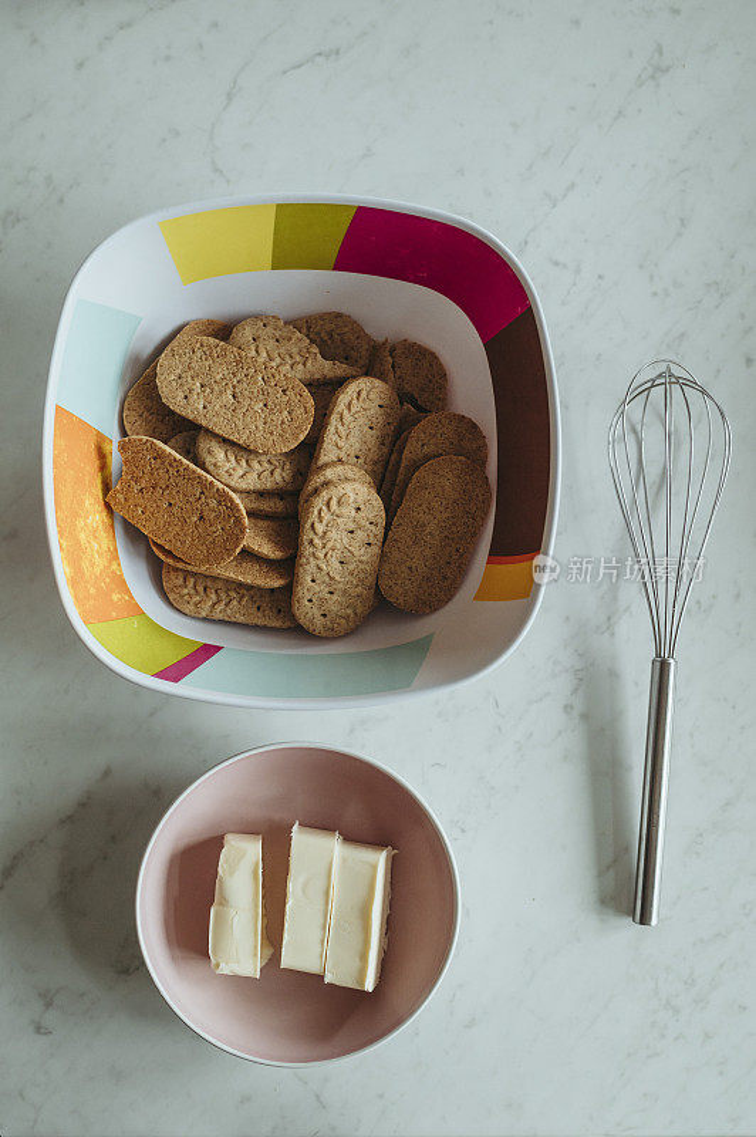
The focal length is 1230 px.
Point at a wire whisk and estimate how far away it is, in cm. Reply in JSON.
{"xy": [664, 552], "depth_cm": 58.1}
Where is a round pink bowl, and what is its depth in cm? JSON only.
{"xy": [293, 994], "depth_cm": 55.4}
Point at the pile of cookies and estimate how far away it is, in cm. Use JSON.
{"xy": [301, 472], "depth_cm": 54.6}
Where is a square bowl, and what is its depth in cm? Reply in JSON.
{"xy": [294, 282], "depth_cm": 53.9}
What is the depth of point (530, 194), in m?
0.577
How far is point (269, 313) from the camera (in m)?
0.550
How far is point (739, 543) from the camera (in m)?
0.584
